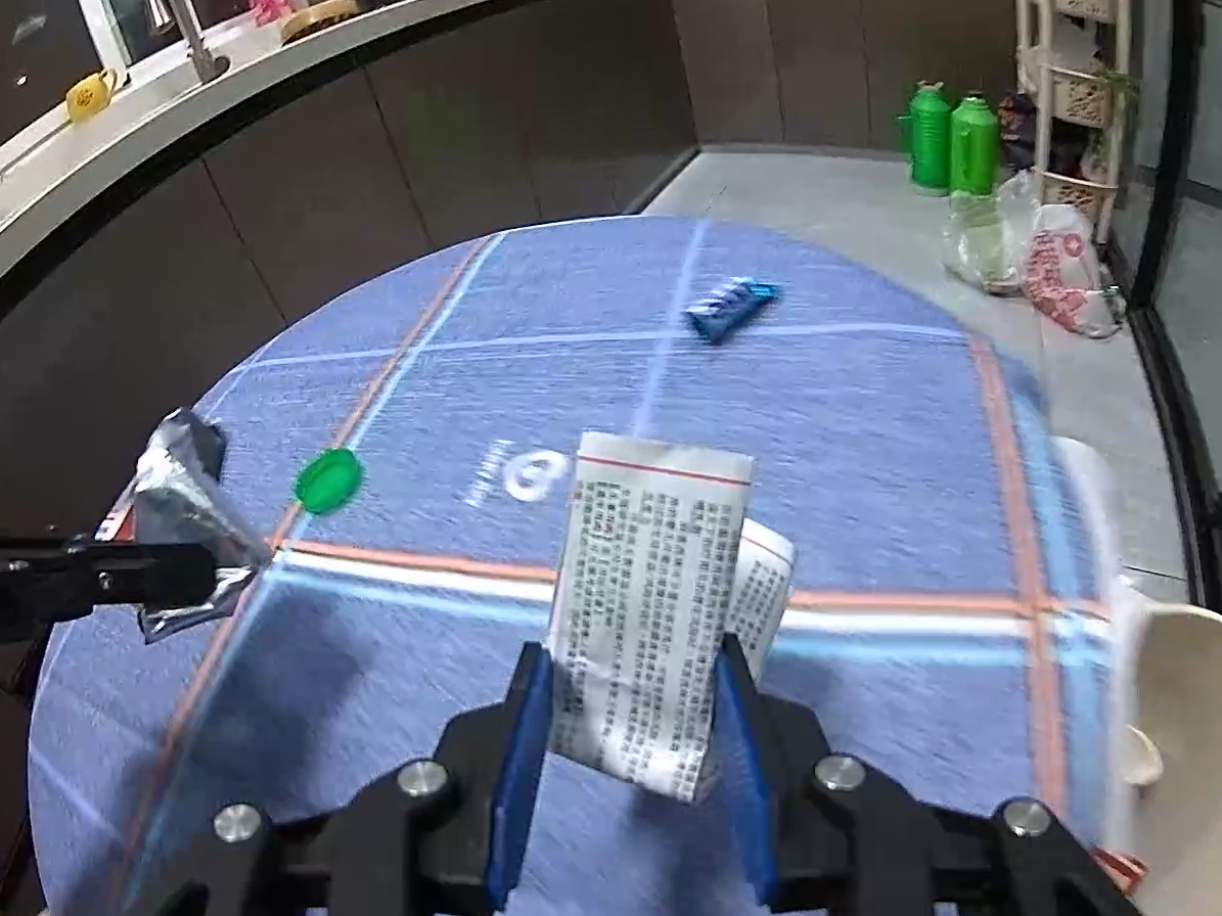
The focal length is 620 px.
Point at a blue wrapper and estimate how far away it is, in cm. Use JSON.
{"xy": [731, 308], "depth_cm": 29.9}
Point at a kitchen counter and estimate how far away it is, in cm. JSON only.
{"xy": [427, 11], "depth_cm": 84.3}
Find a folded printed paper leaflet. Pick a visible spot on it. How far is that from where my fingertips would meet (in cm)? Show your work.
Where the fingertips would meet: pixel (643, 669), depth: about 12.9 cm
Folded printed paper leaflet: pixel (652, 576), depth: about 11.4 cm
Forward = object depth - fingertip depth = 11.4 - 12.9 = -1.5 cm
Right of the fingertips: about 0.2 cm
Down from the fingertips: about -2.2 cm
Straight-line distance = sqrt(forward^2 + right^2 + down^2) = sqrt((-1.5)^2 + 0.2^2 + (-2.2)^2) = 2.7 cm
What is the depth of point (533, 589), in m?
0.22
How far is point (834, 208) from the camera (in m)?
1.60
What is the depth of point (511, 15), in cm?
104.4
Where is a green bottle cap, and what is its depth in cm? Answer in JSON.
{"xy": [330, 482], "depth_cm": 28.1}
